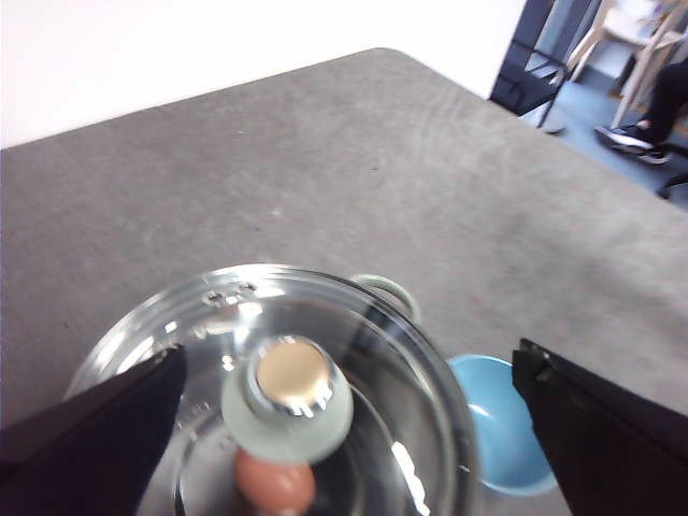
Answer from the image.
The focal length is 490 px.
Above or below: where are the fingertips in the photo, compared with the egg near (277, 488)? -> above
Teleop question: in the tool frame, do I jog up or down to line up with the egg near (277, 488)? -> down
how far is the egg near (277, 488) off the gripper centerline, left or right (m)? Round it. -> left 0.05 m
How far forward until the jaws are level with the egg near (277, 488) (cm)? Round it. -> approximately 13 cm
